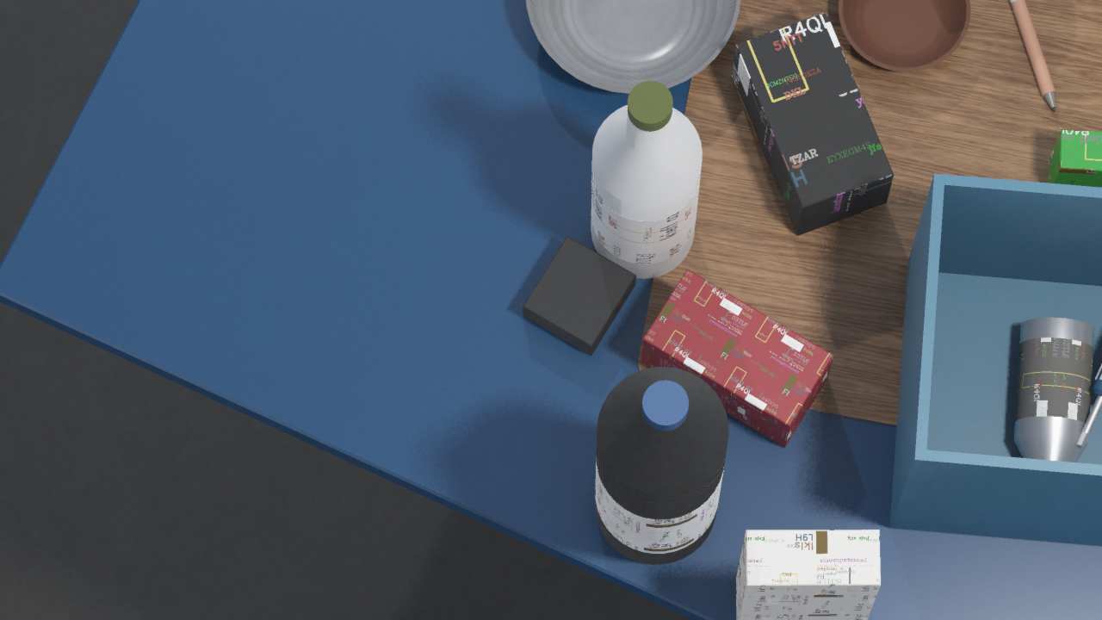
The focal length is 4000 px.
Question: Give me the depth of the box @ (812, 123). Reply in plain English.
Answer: 2.88 m, roughly.

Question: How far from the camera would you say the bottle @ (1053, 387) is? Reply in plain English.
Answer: That's 2.85 m.

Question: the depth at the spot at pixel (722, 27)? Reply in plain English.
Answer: About 2.95 m.

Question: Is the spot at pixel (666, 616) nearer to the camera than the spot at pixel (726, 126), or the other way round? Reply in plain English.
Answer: I'd say the spot at pixel (726, 126).

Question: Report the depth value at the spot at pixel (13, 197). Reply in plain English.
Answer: Depth: 3.69 m.

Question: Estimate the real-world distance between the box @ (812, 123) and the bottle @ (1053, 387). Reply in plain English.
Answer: Roughly 0.26 m.

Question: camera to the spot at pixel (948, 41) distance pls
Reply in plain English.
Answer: Looks like 2.96 m.

